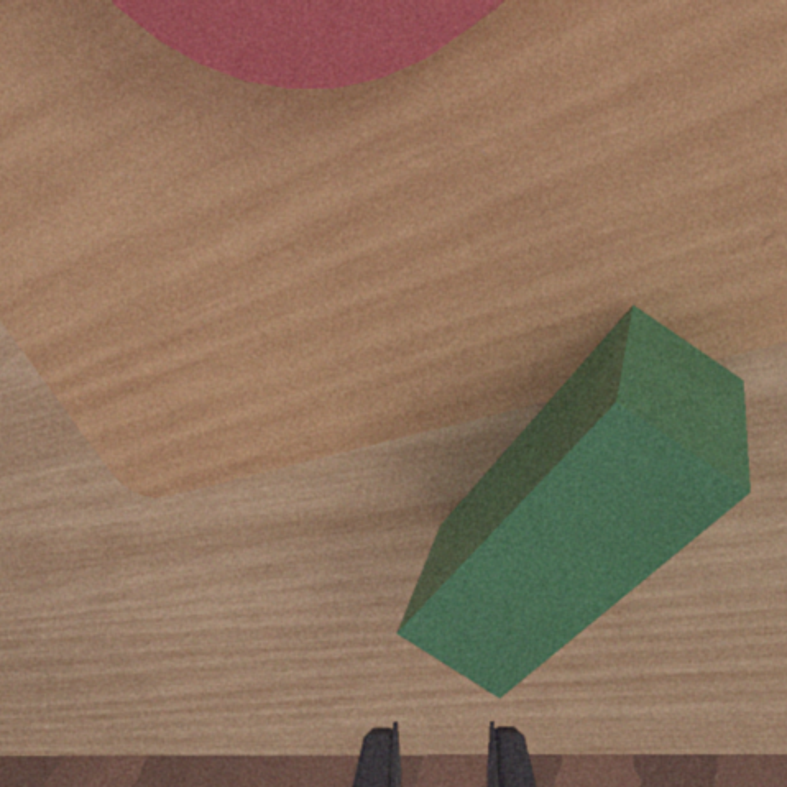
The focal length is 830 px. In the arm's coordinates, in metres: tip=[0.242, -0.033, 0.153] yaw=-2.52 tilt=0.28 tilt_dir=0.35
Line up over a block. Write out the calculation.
Block: pixel (584, 505)
Where the gripper would land: (561, 355)
Gap right in the image ≈ 0.011 m
Gap up in the image ≈ -0.010 m
Image right, in the arm's axes = (cos(yaw), sin(yaw)) = (cos(-2.52), sin(-2.52)) = (-0.813, -0.582)
Image up, in the arm's axes = (-sin(yaw), cos(yaw)) = (0.582, -0.813)
Move = gap right · image right + gap up · image up = 0.011 · (-0.813, -0.582) + (-0.010) · (0.582, -0.813) = (-0.015, 0.002) m
Goal = tip + move = (0.242, -0.033) + (-0.015, 0.002) = (0.227, -0.031) m
Distance to move = √((-0.015)² + 0.002²) = 0.015 m
Lined up before moving (within 0.02 m)? 0.015 < 0.02, so yes
